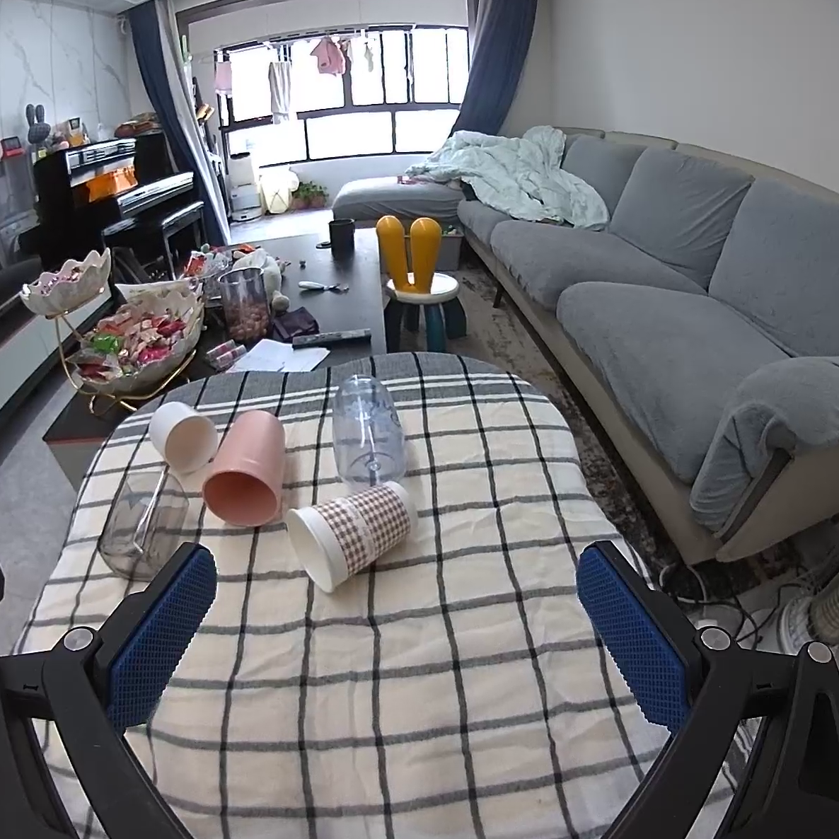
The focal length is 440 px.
will need to grip the patterned paper cup seen at (351, 537), how wide is it

6.0 cm

How far is the small white cup seen at (183, 436) from where the picture was taken?

43.6 cm

Report the depth value at the patterned paper cup seen at (351, 537).

32.4 cm

longest dimension the patterned paper cup seen at (351, 537)

10.2 cm

